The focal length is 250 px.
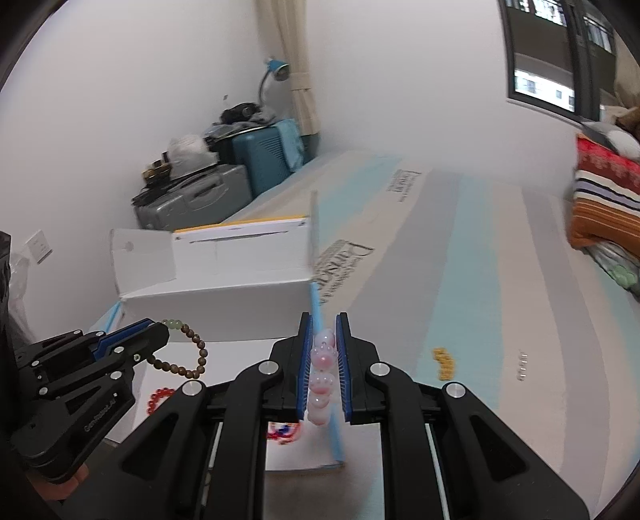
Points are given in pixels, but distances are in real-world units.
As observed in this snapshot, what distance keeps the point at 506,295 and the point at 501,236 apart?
0.882 ft

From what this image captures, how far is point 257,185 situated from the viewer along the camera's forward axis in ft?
3.275

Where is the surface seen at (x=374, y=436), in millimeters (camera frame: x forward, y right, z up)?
(251, 61, -223)

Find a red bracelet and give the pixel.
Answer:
(158, 398)

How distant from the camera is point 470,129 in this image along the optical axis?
85.4cm

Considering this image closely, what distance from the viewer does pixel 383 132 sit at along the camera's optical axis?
1.067 meters

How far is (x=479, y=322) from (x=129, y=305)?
2.029ft

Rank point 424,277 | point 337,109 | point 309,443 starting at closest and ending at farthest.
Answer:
point 309,443 < point 424,277 < point 337,109

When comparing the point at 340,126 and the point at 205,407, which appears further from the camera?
the point at 340,126

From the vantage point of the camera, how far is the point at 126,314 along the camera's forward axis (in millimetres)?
308

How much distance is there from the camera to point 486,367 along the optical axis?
0.997 ft

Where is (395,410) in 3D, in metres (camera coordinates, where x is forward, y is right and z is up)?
(0.056, 0.019, -0.041)

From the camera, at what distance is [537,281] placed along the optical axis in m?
0.451

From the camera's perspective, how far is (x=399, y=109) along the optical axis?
0.963 meters

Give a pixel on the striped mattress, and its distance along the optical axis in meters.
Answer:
(459,260), 0.541 meters

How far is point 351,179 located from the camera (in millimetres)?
965

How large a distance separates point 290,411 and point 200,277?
1.814 feet

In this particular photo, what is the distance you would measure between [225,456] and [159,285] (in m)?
0.527

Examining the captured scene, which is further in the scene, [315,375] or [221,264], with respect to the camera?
[221,264]

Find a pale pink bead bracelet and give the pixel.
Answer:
[322, 360]
